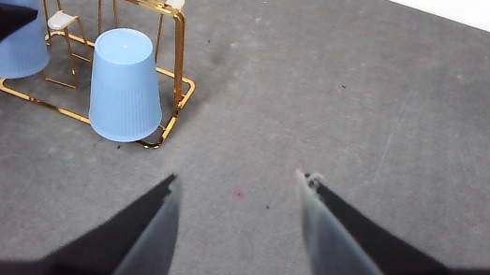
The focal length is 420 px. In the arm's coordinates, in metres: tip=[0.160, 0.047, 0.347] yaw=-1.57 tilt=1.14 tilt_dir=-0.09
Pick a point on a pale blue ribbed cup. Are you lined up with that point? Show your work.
Pale blue ribbed cup: pixel (126, 114)
Going straight down, the gripper lands: below the image
Error right in the image ≈ -0.082 m
Error up in the image ≈ 0.233 m
Image right, in the arm's axes = (cos(yaw), sin(yaw)) = (cos(-1.57), sin(-1.57)) = (0.001, -1.000)
Image up, in the arm's axes = (-sin(yaw), cos(yaw)) = (1.000, 0.001)
Move = error right × image right + error up × image up = -0.082 × (0.001, -1.000) + 0.233 × (1.000, 0.001) = (0.233, 0.082) m
New position = tip + move = (0.160, 0.047) + (0.233, 0.082) = (0.393, 0.129) m
Length of the move = √(0.233² + 0.082²) = 0.247 m
Lined up (within 0.02 m)? 0.247 ≥ 0.02, so no
